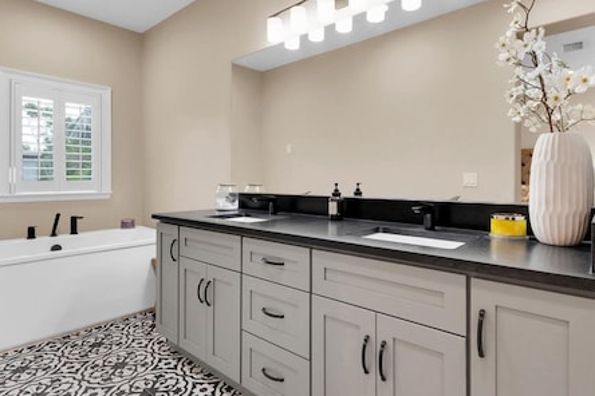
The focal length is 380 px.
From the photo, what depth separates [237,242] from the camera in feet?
6.44

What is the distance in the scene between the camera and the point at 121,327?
305cm

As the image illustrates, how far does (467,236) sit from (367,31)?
1284mm

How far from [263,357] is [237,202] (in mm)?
1270

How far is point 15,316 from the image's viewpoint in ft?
8.81

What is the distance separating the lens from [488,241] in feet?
4.83

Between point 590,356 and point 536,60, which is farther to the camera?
point 536,60

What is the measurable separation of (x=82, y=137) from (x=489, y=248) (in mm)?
3973

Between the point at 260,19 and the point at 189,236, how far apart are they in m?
1.70

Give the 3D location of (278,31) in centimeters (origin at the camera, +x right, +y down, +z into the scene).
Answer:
(-13, -120, 263)

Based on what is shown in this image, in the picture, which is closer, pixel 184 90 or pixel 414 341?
pixel 414 341

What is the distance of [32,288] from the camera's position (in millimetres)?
2741

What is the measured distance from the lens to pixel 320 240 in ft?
5.03

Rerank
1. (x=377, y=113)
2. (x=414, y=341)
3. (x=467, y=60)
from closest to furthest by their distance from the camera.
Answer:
(x=414, y=341), (x=467, y=60), (x=377, y=113)

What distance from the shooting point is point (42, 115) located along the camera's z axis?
144 inches

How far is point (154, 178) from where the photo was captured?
417cm

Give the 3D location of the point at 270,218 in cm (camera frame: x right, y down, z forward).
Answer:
(-17, 13, 242)

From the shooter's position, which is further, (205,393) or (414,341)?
(205,393)

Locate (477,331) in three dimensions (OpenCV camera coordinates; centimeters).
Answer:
(54, 40, 112)

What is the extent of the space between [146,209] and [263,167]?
7.02 ft

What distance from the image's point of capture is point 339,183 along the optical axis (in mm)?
2287

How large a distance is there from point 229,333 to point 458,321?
1270 mm

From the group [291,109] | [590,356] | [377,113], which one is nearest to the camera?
[590,356]
